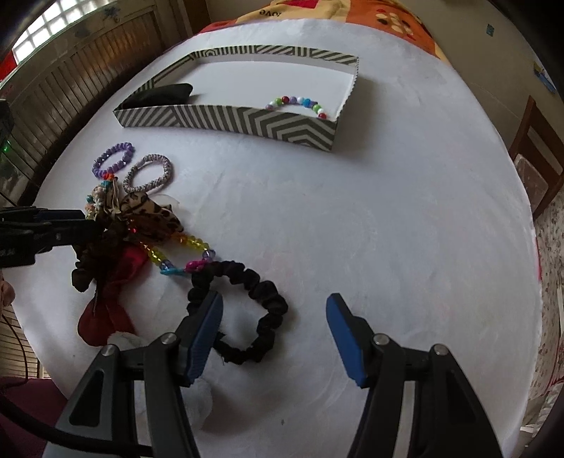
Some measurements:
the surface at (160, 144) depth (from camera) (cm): 21.1
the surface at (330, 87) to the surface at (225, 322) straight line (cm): 30.6
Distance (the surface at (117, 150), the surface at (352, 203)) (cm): 29.9
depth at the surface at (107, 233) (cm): 13.6
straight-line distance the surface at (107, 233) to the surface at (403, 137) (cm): 30.7
